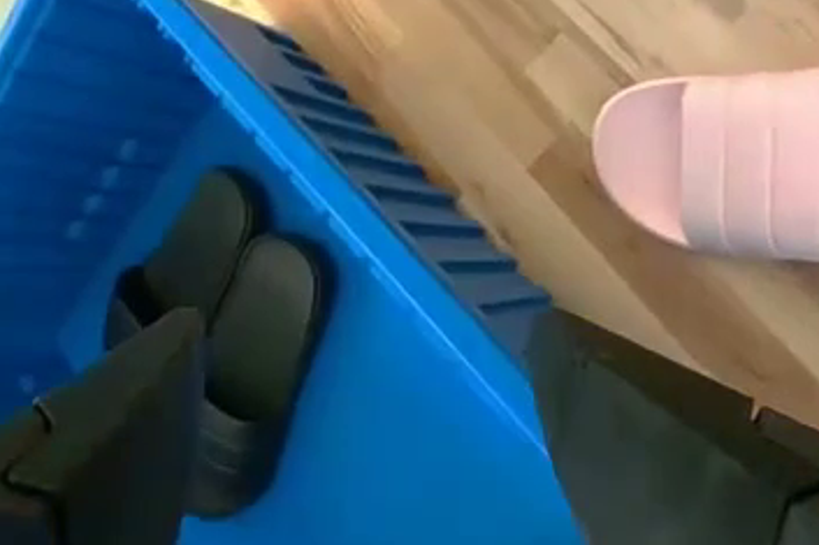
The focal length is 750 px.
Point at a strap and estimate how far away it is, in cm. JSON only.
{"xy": [757, 117], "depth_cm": 36.7}
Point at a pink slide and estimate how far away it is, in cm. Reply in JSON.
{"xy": [817, 163], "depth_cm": 34.7}
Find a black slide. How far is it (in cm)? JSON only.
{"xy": [267, 325], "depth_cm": 58.3}
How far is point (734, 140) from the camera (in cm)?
37.6
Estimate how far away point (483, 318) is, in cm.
32.0
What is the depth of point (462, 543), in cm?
51.4
